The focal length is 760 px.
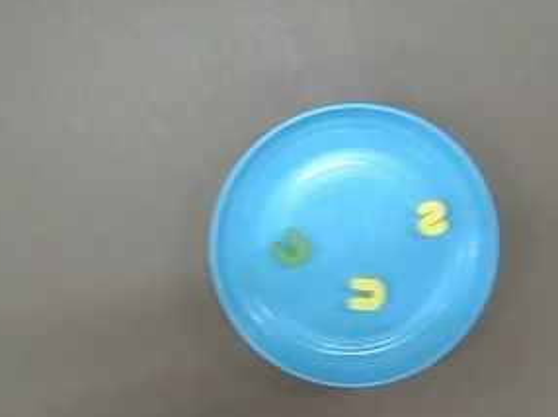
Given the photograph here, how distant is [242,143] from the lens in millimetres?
534

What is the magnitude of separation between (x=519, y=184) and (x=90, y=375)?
339 mm

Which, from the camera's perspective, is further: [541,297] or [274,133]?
[541,297]

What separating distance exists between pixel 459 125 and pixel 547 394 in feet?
0.693

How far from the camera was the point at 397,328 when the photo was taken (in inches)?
21.36

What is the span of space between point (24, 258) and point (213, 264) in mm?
137

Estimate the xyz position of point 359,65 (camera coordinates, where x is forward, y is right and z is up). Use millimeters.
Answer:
(532, 57, 101)

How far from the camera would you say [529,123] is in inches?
21.25

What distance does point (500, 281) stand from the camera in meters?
0.549

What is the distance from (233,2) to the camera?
20.69 inches

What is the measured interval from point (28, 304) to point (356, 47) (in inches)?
11.62

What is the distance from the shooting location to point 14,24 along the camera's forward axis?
0.522 metres

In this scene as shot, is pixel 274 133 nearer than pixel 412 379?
Yes

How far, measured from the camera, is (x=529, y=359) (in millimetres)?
555

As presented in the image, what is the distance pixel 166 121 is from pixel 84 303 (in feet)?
0.466

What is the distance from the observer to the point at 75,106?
0.528 m

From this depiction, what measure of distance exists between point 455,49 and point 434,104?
0.135 ft

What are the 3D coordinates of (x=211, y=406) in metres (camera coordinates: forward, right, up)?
(0.550, -0.049, -0.144)

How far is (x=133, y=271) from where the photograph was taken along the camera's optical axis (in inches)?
21.24

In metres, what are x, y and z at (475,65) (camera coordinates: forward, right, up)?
(0.535, 0.139, 0.102)
